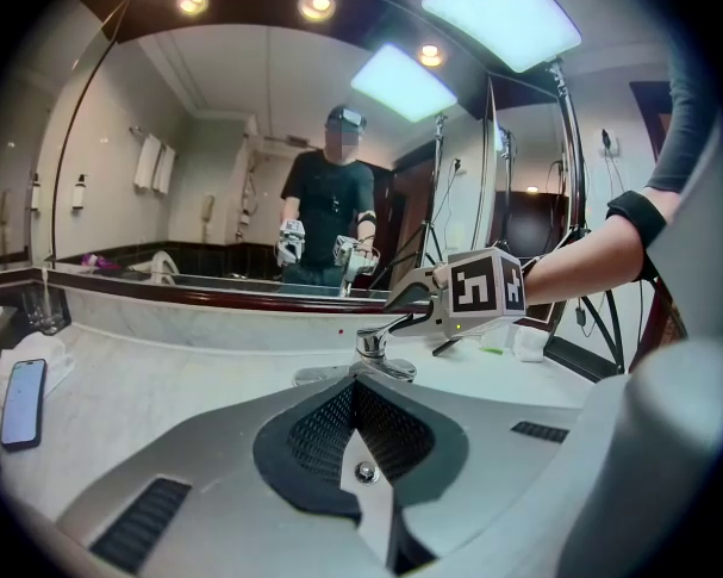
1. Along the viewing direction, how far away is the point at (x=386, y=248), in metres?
It's about 2.226m away.
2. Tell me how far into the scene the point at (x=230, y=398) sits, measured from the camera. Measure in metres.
That's 0.217m.
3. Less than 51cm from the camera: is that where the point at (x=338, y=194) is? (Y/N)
N
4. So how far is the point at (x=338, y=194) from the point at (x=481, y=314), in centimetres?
approx 98.2cm
